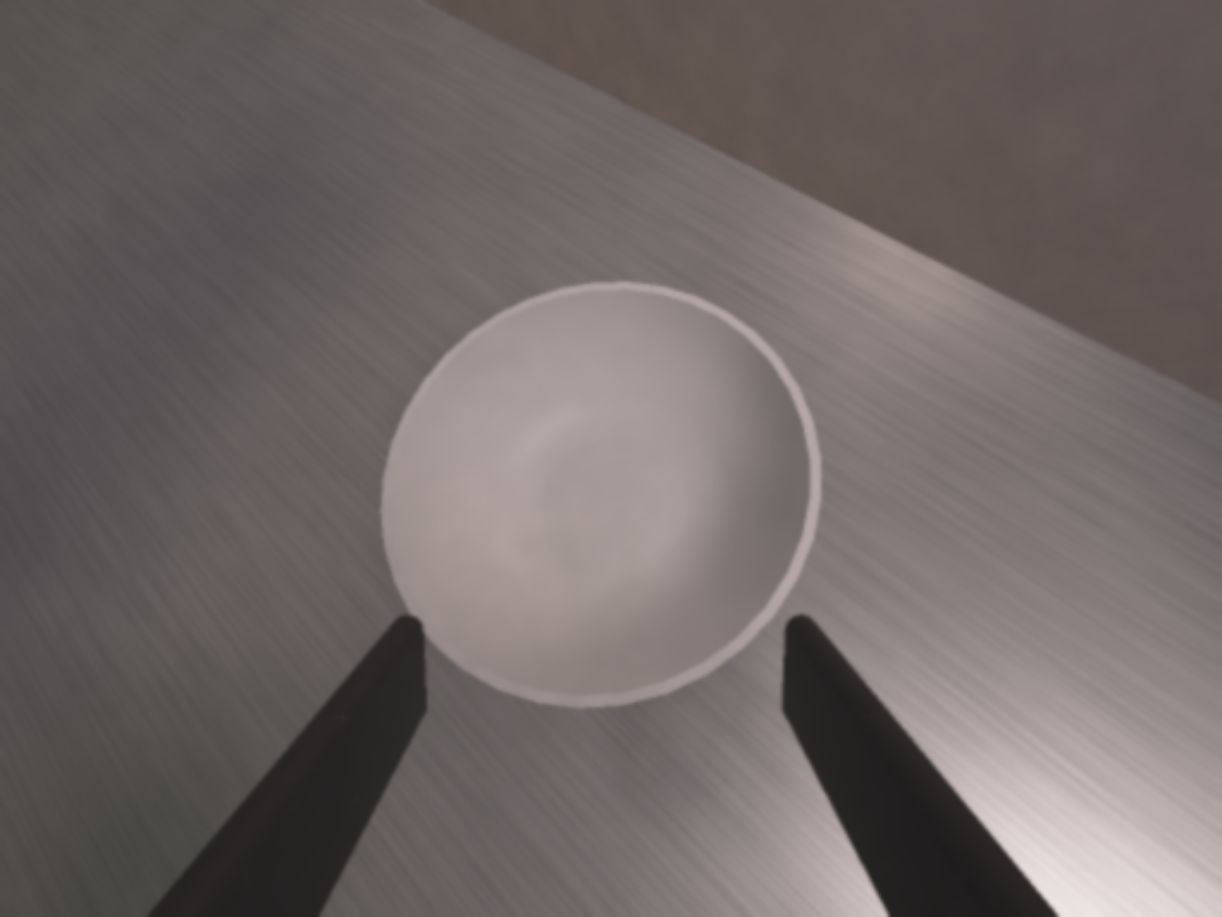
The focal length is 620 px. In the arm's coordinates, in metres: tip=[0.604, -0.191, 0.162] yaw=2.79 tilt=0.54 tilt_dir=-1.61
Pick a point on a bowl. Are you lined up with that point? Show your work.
Bowl: at (602, 495)
Where the gripper would land: (647, 677)
Error right in the picture ≈ -0.020 m
Error up in the picture ≈ 0.065 m
Picture right, in the arm's axes = (cos(yaw), sin(yaw)) = (cos(2.79), sin(2.79)) = (-0.939, 0.344)
Picture up, in the arm's axes = (-sin(yaw), cos(yaw)) = (-0.344, -0.939)
Move = error right × picture right + error up × picture up = -0.020 × (-0.939, 0.344) + 0.065 × (-0.344, -0.939) = (-0.004, -0.068) m
Goal = tip + move = (0.604, -0.191) + (-0.004, -0.068) = (0.600, -0.259) m
Length of the move = √((-0.004)² + (-0.068)²) = 0.068 m
Lined up (within 0.02 m)? 0.068 ≥ 0.02, so no
